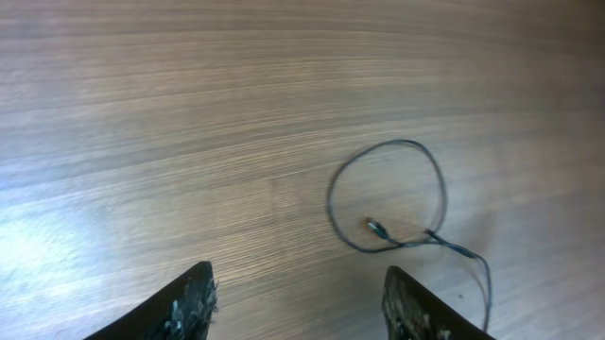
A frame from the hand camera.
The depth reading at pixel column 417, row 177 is 418mm.
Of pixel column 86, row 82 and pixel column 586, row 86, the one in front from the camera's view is pixel column 86, row 82.
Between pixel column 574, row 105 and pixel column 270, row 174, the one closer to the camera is pixel column 270, row 174.
